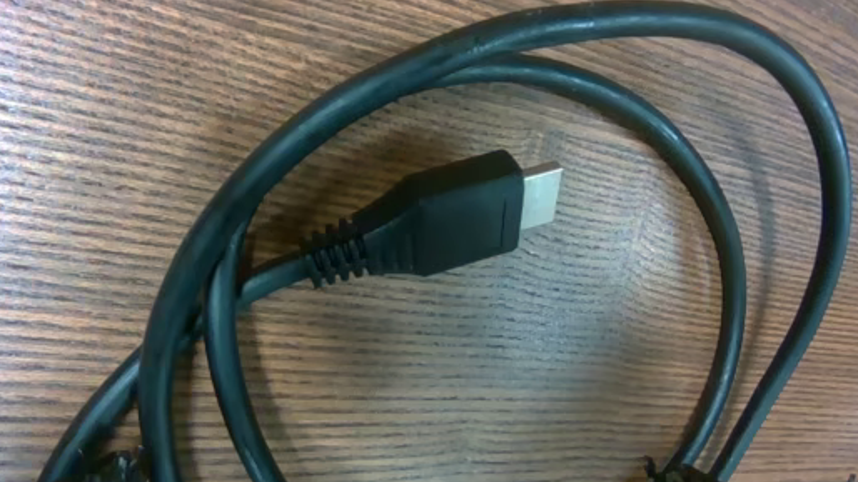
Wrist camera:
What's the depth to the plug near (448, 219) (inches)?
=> approx. 3.8 inches
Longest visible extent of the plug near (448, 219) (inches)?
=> approx. 2.0 inches
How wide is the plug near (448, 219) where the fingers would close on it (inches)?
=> approx. 0.7 inches
